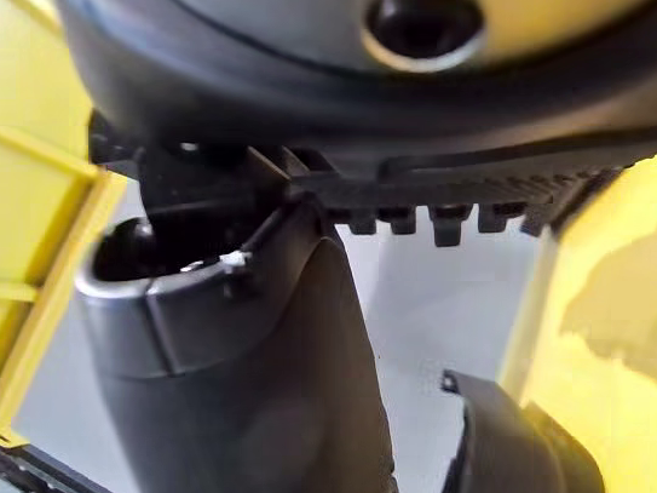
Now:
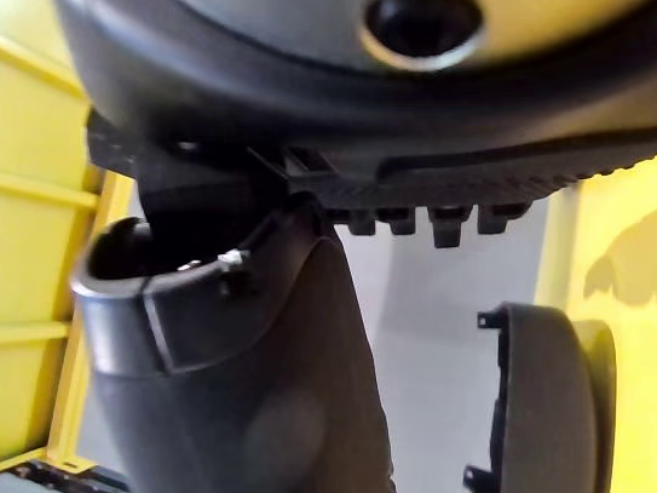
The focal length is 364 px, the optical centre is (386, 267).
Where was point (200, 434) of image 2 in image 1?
on the gripper
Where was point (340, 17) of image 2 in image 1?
on the gripper
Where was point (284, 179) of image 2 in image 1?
on the gripper
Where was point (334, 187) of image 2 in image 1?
on the gripper
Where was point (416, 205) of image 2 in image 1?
on the gripper
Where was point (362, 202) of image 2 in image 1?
on the gripper
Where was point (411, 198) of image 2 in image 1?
on the gripper
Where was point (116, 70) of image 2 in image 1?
on the gripper
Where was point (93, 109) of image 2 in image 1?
on the gripper
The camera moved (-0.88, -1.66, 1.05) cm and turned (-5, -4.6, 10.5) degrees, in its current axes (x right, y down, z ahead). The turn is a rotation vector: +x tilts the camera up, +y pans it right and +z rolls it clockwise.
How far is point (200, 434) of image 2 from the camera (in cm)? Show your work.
Match in image 1: it moves with the camera, so can't triangulate
Estimated depth: about 5.4 cm
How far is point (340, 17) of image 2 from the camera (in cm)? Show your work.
Match in image 1: it moves with the camera, so can't triangulate
Estimated depth: about 4.4 cm
